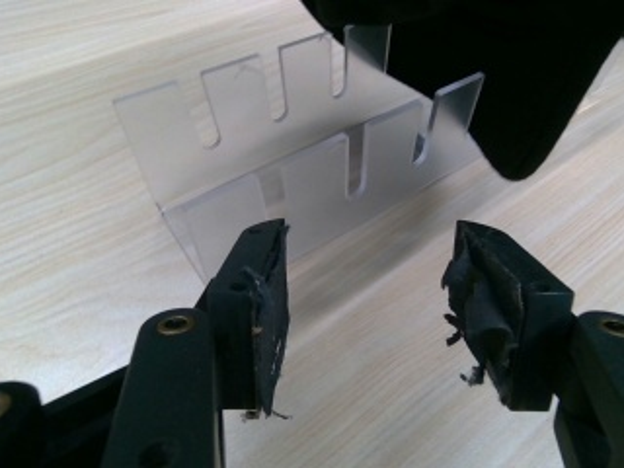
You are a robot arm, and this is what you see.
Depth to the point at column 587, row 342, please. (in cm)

~6.4cm

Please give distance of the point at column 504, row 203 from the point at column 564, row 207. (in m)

~0.036m

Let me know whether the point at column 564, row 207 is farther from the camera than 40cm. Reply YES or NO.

NO

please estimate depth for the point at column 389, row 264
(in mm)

~209mm

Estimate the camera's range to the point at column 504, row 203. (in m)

~0.234m

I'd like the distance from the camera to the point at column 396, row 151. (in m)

~0.186m

